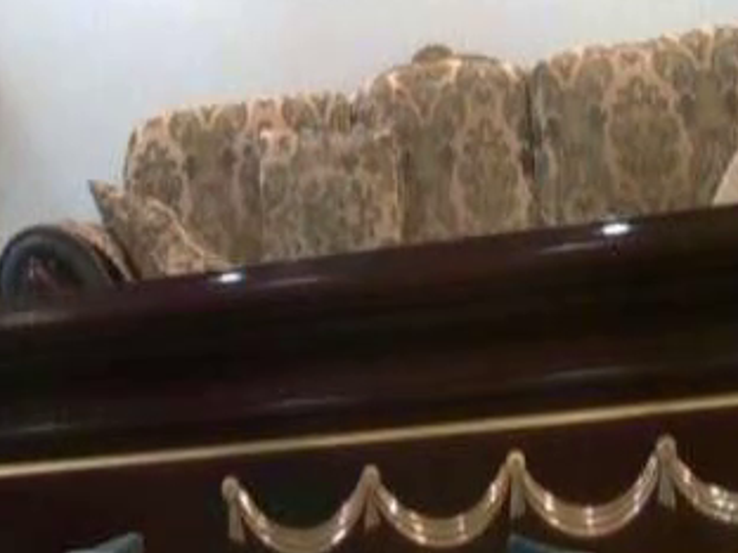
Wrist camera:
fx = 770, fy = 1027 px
The camera is separated from point column 696, row 398 by 59.6 cm.
The camera depth at point column 476, row 379 is 60.3 cm.
Of point column 724, row 530 and point column 708, row 161, the camera is closer to point column 724, row 530.
In camera coordinates, point column 199, row 528 has a depth of 61.6 cm.
distance from point column 476, row 379 to point column 708, row 161 is roughly 192.1 cm
distance from point column 696, row 398 to point column 724, row 530 is roughly 7.7 cm
Point column 346, row 228 and point column 670, row 145 sit about 94.7 cm from each other.
